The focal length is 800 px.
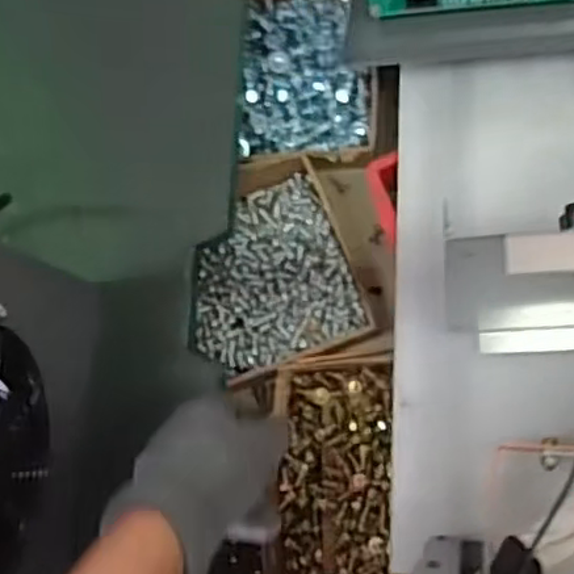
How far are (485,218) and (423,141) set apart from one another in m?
0.069

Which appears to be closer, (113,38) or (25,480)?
(25,480)

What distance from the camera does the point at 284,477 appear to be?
569 mm

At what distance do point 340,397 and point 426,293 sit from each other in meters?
0.107

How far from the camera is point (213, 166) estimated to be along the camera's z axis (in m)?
0.564

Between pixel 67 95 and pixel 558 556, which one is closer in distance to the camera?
pixel 558 556

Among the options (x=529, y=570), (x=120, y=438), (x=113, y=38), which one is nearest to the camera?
(x=529, y=570)

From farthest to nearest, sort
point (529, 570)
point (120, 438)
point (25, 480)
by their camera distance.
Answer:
point (120, 438), point (25, 480), point (529, 570)

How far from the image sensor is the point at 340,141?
58.9 centimetres

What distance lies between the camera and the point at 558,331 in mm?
481

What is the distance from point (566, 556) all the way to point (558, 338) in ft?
0.494

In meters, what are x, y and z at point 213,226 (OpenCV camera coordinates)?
(-0.050, -0.041, 0.556)

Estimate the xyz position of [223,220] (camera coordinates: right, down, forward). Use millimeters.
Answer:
(-42, -46, 556)

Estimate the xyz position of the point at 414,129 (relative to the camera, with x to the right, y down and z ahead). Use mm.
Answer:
(88, -108, 548)

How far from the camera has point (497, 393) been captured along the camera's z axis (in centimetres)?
49.6

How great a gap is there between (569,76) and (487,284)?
0.151 meters

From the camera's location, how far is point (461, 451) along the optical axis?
50.0 centimetres

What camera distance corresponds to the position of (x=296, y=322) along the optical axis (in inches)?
23.69

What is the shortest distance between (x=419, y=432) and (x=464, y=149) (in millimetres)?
194

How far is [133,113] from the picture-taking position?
0.584 m

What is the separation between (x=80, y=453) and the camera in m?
0.503

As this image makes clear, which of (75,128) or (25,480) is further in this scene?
(75,128)

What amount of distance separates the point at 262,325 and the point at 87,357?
5.54 inches
